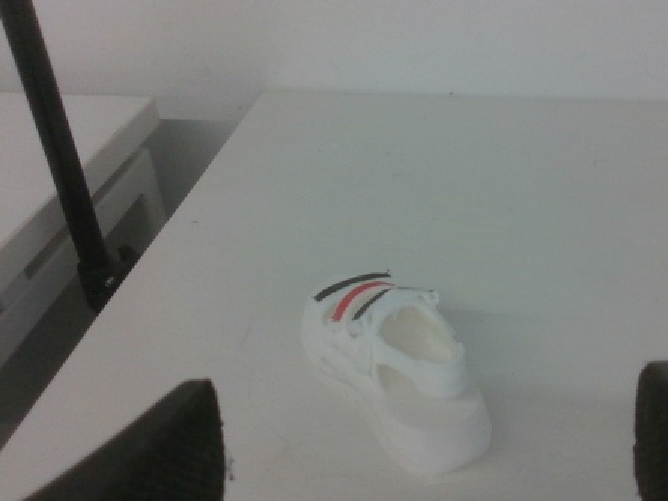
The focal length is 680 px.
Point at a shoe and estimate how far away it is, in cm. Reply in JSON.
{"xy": [396, 367], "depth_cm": 28.3}
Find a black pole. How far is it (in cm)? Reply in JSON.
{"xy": [51, 140], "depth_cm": 44.8}
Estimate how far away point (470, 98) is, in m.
0.662
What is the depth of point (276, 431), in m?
0.311
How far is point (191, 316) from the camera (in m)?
0.381
